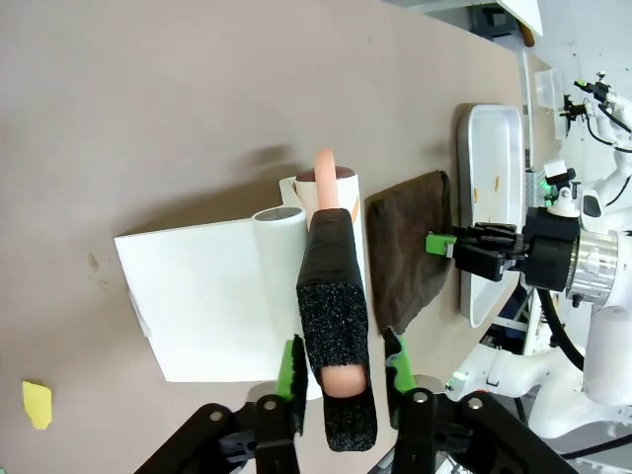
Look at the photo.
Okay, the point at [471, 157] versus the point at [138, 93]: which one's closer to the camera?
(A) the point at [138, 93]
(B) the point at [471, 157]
(A)
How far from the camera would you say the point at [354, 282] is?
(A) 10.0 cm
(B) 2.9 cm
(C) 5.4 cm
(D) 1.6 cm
(A)
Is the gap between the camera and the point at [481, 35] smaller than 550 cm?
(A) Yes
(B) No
(A)
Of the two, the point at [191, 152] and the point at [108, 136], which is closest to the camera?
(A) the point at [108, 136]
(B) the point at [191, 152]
(A)
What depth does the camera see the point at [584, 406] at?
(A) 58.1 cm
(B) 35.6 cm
(A)
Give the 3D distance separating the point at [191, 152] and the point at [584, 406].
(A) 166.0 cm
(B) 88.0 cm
(B)
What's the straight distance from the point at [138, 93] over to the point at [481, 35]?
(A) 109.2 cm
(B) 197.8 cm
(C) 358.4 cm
(C)
